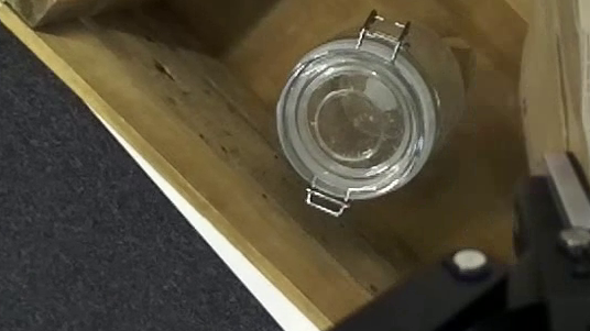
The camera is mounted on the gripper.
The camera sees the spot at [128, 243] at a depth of 1642 millimeters.
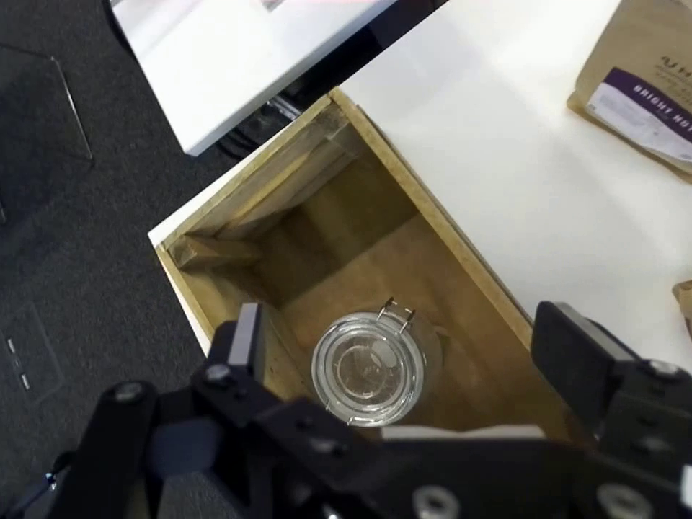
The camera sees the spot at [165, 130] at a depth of 1525 millimeters.
